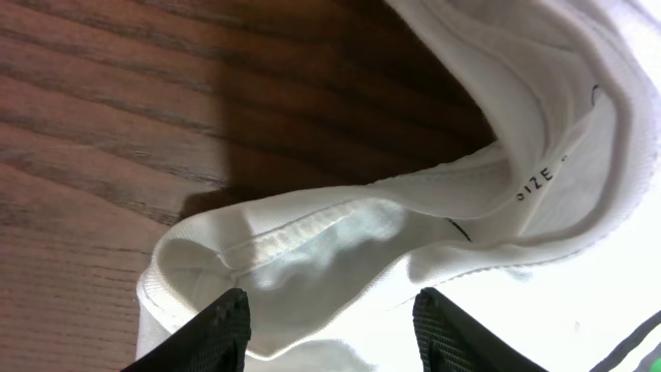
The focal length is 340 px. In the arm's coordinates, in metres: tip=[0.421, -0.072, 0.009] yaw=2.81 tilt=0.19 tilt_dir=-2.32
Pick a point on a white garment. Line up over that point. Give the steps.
White garment: pixel (332, 252)
Where the gripper would land: (326, 275)
Error right in the picture: about 0.002 m
Error up in the picture: about 0.008 m
Picture right, in the arm's axes = (cos(yaw), sin(yaw)) = (cos(2.81), sin(2.81)) = (-0.946, 0.326)
Picture up, in the arm's axes = (-sin(yaw), cos(yaw)) = (-0.326, -0.946)
Move = error right * picture right + error up * picture up = 0.002 * (-0.946, 0.326) + 0.008 * (-0.326, -0.946) = (-0.005, -0.007) m
New position = tip + move = (0.421, -0.072) + (-0.005, -0.007) = (0.416, -0.079) m
Length of the move = sqrt((-0.005)^2 + (-0.007)^2) = 0.009 m
Lined up before moving (within 0.02 m)? 0.009 < 0.02, so yes
